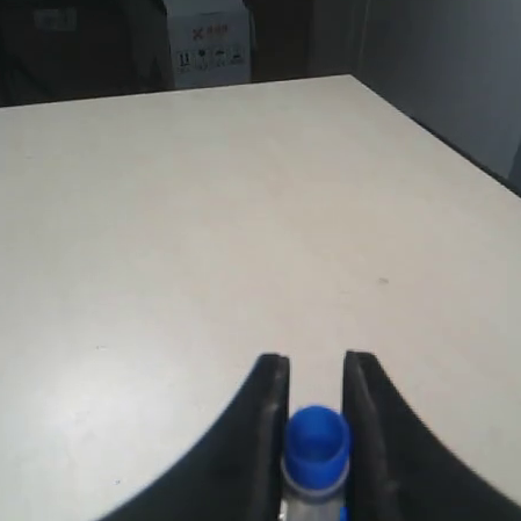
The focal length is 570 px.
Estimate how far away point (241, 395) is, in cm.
9.6
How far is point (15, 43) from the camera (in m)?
1.495
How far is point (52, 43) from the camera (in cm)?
153.6
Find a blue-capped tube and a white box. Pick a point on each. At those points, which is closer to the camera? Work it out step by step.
Blue-capped tube: pixel (318, 443), depth ≈ 9.9 cm
White box: pixel (208, 35), depth ≈ 138.4 cm
Comparison: 9.9 < 138.4
Closer to the camera: blue-capped tube
